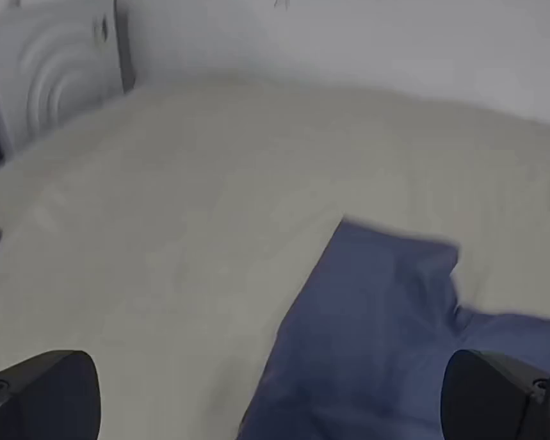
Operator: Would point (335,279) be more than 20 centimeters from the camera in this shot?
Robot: Yes.
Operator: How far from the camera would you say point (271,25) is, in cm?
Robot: About 110.0 centimeters.
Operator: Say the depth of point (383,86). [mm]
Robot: About 1110 millimeters.
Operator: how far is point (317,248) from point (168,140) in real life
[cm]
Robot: About 43.8 centimeters.
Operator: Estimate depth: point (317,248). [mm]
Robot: About 469 millimeters.
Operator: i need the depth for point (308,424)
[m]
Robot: About 0.281 meters.
